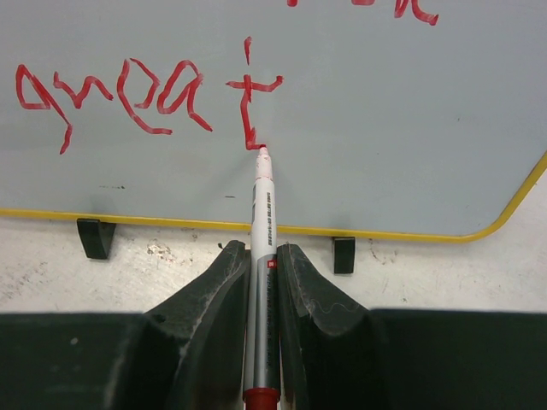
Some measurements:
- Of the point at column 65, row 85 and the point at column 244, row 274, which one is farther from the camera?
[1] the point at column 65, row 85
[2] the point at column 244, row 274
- 1
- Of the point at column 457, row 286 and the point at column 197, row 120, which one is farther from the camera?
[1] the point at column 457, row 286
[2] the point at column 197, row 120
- 1
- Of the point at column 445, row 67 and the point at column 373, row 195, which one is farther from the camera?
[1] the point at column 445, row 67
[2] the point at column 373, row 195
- 2
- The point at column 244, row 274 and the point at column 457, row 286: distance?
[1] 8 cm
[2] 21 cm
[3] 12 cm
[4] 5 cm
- 2
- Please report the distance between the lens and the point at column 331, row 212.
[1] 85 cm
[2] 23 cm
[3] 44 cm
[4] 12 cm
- 2
